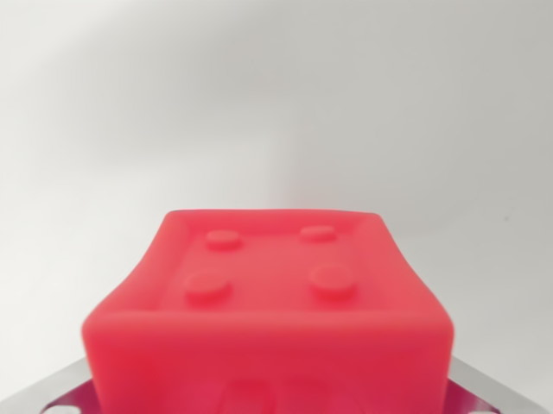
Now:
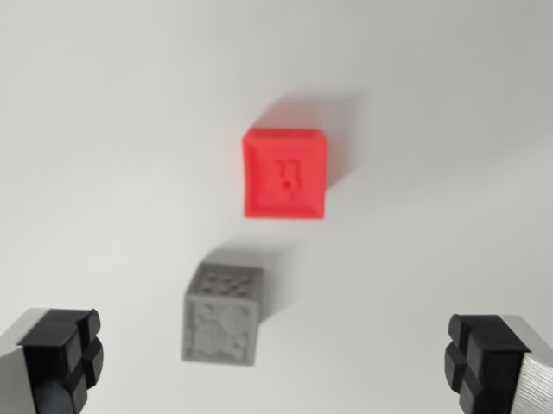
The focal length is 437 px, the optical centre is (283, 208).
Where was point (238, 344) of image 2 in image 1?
out of view
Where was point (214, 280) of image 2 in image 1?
out of view
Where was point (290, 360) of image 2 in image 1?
out of view
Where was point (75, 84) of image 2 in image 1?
out of view
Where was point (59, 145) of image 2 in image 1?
out of view
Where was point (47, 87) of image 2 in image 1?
out of view
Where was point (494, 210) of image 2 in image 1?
out of view
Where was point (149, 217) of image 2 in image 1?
[20, 337]
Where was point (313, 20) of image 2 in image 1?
out of view
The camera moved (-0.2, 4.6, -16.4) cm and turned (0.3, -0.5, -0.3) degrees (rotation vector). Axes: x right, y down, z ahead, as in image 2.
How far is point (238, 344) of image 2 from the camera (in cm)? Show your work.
In image 1: out of view, so can't triangulate
Depth ~ 31.6 cm
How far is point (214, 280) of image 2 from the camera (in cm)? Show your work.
In image 1: out of view, so can't triangulate
Depth ~ 33.5 cm
